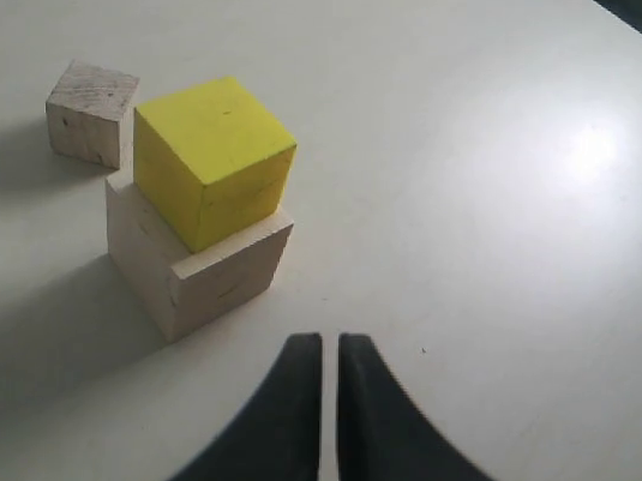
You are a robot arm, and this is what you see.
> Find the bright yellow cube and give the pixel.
211,162
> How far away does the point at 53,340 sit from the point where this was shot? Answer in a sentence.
By my estimate, the point at 53,340 is 360 mm from the camera.
